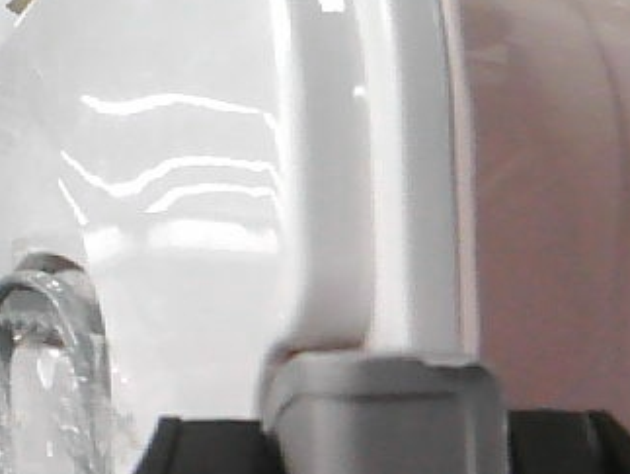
1. Between the spot at pixel (123, 291) and the spot at pixel (41, 92), which is nearer the lens?
A) the spot at pixel (123, 291) B) the spot at pixel (41, 92)
A)
2. Taking the spot at pixel (383, 457) as the reference, how far behind it is the spot at pixel (14, 295) in depth?
5in
3. When you look at this photo, can you tell me which of the two, the spot at pixel (330, 219) or the spot at pixel (611, 311), is positioned farther away from the camera that took it?
A) the spot at pixel (611, 311) B) the spot at pixel (330, 219)
A)
